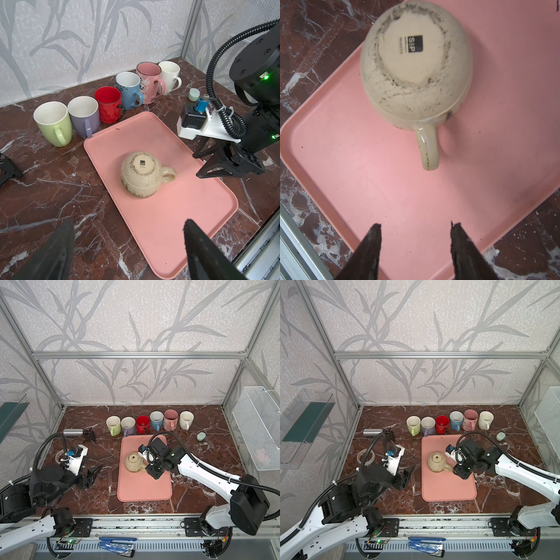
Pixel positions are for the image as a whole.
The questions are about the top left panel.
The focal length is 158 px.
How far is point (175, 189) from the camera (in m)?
0.412
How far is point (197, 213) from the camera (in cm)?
38.0
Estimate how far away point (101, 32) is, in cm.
61.5
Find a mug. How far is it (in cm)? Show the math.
Location: (141, 174)
Edges: (124, 186), (159, 161)
Size in the image = sqrt((159 - 124)^2 + (186 - 161)^2) = 43 px
True size ≈ 9.3 cm
Depth = focal length * true size / size in the image = 158 * 9.3 / 43 = 34.2 cm
